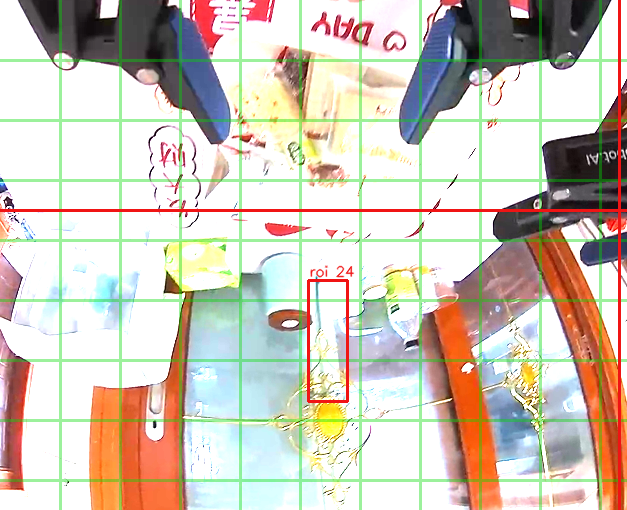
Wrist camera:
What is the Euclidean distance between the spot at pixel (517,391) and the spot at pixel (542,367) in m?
0.152 m
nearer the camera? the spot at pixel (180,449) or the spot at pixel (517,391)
the spot at pixel (180,449)
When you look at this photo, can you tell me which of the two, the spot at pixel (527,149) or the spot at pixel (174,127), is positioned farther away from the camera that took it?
the spot at pixel (527,149)
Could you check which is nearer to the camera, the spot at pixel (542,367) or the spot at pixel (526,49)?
the spot at pixel (526,49)
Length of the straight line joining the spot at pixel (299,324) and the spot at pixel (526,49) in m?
0.594 m
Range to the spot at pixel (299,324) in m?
0.612 m
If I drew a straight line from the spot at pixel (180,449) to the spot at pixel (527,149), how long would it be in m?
0.849 m
